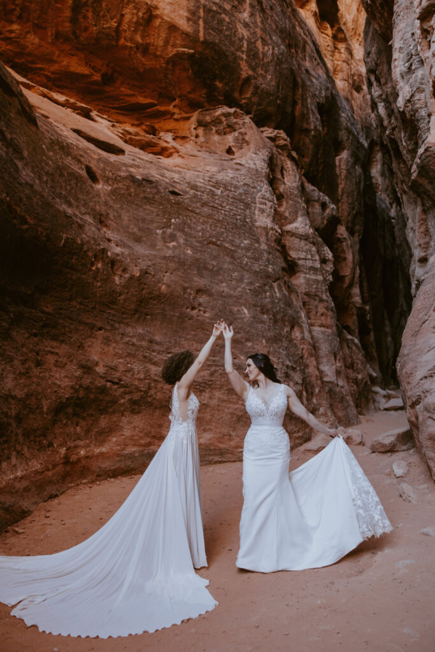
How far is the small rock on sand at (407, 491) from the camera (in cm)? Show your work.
Endpoints: (402, 482), (412, 503)
Real span ≈ 25.1 cm
Span in the image = sqrt((412 - 402)^2 + (503 - 482)^2) = 23 px
Focal length ≈ 470 px
Depth = focal length * real span / span in the image = 470 * 25.1 / 23 = 512.9 cm
